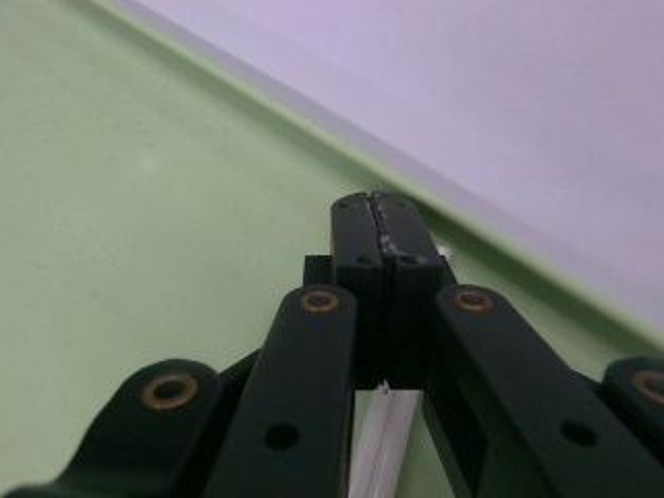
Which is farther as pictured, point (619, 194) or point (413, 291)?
point (619, 194)

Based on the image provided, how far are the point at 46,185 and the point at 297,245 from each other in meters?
0.094

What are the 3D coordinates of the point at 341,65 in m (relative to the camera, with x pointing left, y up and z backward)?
(-0.003, 0.054, -0.132)

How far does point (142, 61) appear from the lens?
0.494ft

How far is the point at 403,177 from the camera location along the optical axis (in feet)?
0.337

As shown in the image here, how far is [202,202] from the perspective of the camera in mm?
130

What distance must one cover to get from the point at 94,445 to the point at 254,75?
0.382 feet

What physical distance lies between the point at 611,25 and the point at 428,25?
0.153 feet

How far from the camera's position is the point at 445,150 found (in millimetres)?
116

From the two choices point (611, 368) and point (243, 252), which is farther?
point (243, 252)

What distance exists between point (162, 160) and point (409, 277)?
3.74 inches

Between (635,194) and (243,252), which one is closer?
(635,194)

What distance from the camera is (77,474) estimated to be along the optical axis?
1.81 inches

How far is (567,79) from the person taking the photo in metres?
0.112

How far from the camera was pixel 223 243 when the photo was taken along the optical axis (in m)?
0.124

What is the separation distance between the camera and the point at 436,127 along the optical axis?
0.388 feet

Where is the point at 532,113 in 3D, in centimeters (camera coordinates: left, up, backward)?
(-5.0, 3.4, -11.2)

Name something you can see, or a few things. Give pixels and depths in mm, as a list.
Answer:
- thin white stick (382,436): 89 mm
